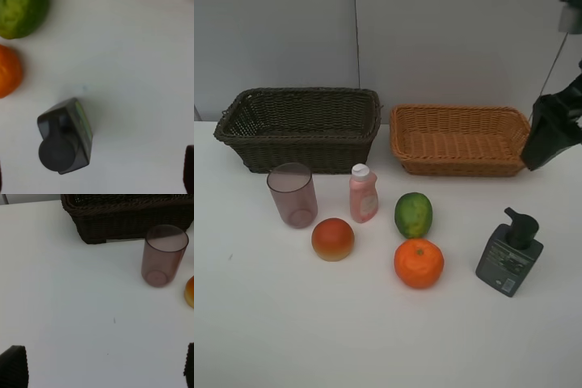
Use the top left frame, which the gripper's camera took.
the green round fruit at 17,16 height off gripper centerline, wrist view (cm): 5.4 up
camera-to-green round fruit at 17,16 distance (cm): 26.9
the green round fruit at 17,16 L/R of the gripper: left
